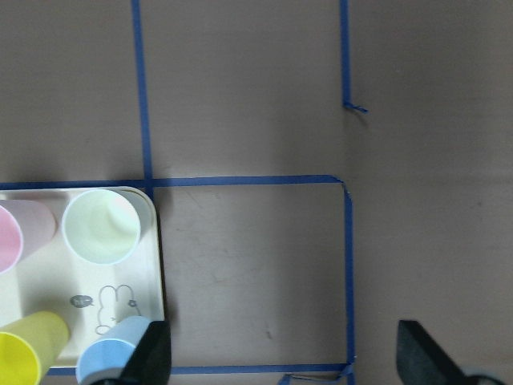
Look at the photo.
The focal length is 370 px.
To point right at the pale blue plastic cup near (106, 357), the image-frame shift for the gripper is down.
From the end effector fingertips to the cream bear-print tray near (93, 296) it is 37.6 cm.
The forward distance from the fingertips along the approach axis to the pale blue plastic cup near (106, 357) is 23.6 cm.
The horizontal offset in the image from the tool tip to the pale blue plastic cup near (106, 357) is 18.2 cm left.
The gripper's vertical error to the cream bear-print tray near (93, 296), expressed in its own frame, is 10.1 cm down.
